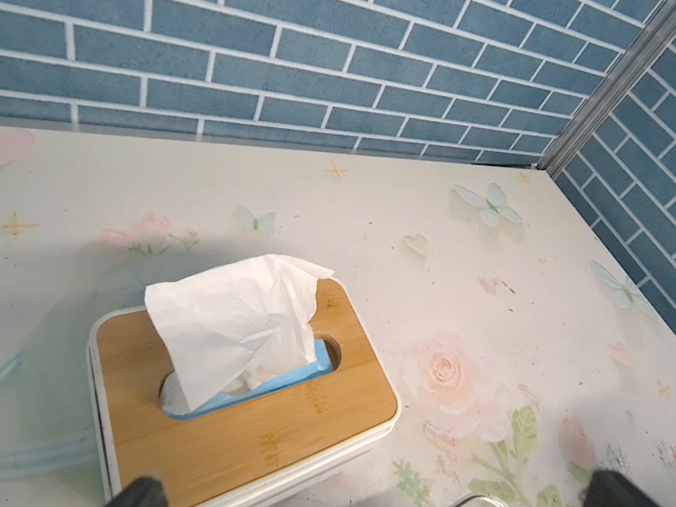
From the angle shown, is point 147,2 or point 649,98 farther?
point 649,98

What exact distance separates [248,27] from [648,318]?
659 millimetres

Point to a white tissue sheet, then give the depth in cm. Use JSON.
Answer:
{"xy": [238, 319], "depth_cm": 23.2}

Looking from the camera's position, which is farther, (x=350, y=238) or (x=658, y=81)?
(x=658, y=81)

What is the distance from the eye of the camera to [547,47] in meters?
0.599

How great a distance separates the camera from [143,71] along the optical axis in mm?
459

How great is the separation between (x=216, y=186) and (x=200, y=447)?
0.275m

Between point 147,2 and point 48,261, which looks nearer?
point 48,261

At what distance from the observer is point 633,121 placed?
68.9 cm

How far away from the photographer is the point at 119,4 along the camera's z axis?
16.00 inches

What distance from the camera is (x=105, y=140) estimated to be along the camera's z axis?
455mm

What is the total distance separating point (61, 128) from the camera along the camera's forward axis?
479 millimetres

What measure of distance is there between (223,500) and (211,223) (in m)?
0.252

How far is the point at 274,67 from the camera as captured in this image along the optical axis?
0.497 meters

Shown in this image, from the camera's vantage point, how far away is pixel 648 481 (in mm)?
439

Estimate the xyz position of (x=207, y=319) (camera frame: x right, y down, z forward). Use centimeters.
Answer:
(-6.1, 2.9, 22.1)

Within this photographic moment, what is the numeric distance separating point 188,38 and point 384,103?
0.252 meters

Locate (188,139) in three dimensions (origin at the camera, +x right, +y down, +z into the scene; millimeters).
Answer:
(-171, -125, 524)
